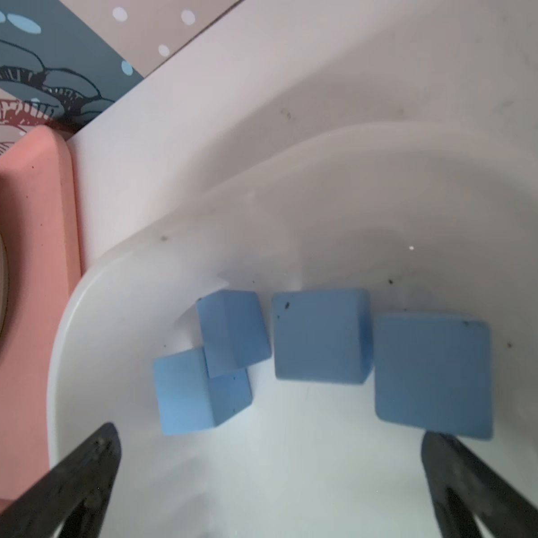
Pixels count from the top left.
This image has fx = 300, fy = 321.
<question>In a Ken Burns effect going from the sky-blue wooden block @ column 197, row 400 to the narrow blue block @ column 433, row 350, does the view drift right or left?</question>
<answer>right</answer>
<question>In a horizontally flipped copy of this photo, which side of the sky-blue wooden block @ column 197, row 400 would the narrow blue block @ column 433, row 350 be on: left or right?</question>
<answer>left</answer>
